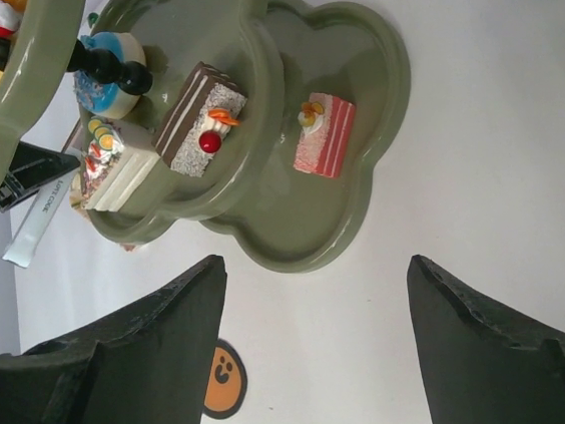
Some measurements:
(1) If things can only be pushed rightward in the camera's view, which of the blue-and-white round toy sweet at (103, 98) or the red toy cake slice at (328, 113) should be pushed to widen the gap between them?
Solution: The red toy cake slice.
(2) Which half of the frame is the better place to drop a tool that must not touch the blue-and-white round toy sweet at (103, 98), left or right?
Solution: Right.
